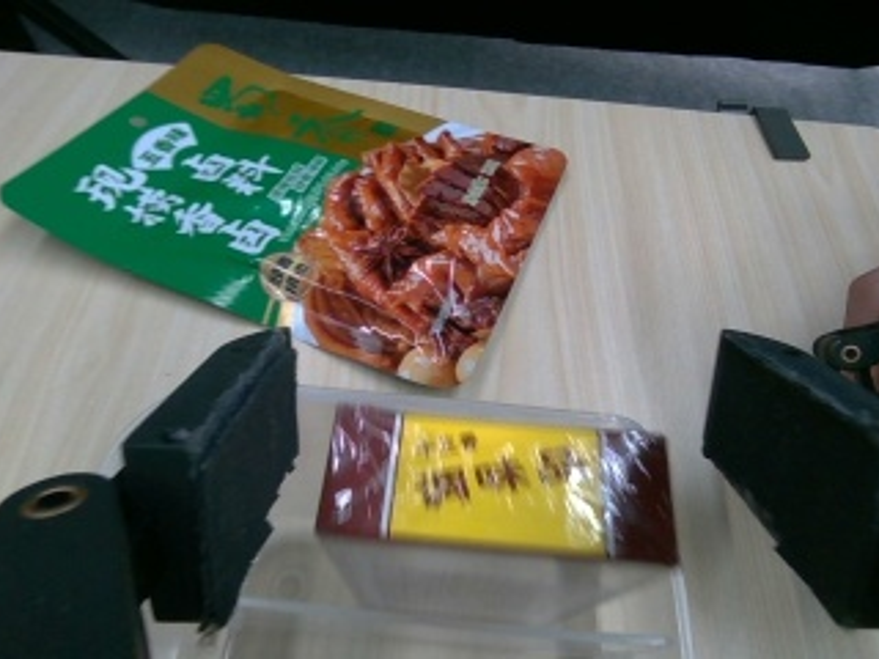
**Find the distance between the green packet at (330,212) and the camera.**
around 29 cm

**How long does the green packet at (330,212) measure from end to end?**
around 23 cm

